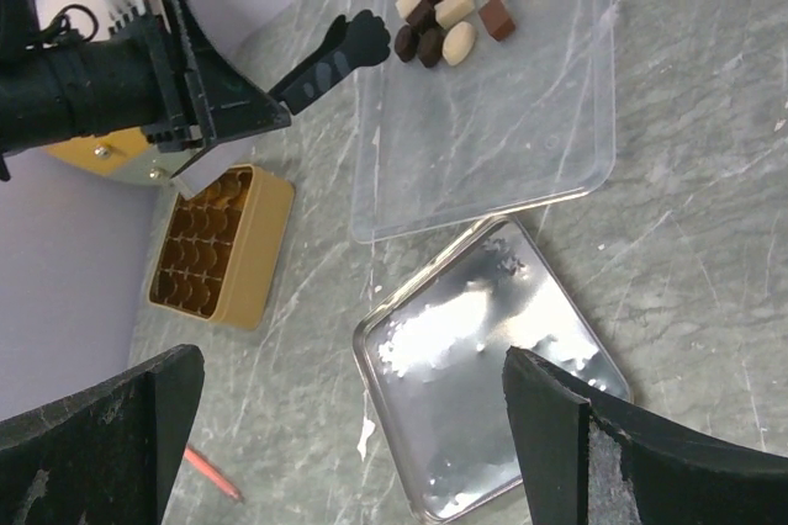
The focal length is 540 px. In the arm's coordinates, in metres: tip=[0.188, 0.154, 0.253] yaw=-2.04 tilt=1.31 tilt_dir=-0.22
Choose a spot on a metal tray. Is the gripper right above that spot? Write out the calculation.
Metal tray: at (484, 302)
Going straight down, the gripper lands at: (648, 426)
Gap right in the image ~ -0.102 m
Gap up in the image ~ 0.100 m
Image right, in the arm's axes = (cos(yaw), sin(yaw)) = (cos(-2.04), sin(-2.04)) = (-0.452, -0.892)
Image up, in the arm's axes = (-sin(yaw), cos(yaw)) = (0.892, -0.452)
Move = gap right * image right + gap up * image up = -0.102 * (-0.452, -0.892) + 0.100 * (0.892, -0.452) = (0.135, 0.046) m
New position = tip + move = (0.188, 0.154) + (0.135, 0.046) = (0.323, 0.200) m
Distance to move = sqrt(0.135**2 + 0.046**2) = 0.143 m
Lined up (within 0.02 m)? 0.143 >= 0.02, so no
